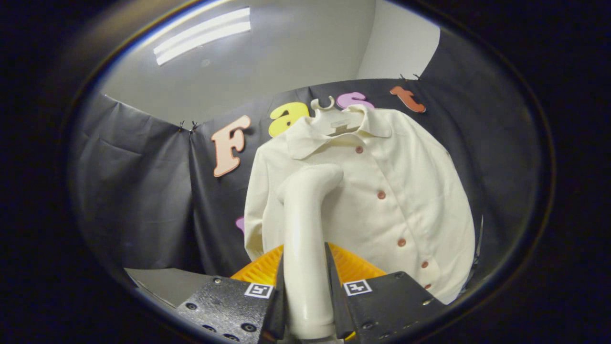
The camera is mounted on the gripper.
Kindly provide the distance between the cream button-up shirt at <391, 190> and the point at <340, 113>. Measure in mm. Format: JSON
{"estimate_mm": 233}
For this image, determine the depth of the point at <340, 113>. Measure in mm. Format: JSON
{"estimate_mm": 333}
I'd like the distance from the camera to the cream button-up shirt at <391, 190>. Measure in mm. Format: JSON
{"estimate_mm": 224}
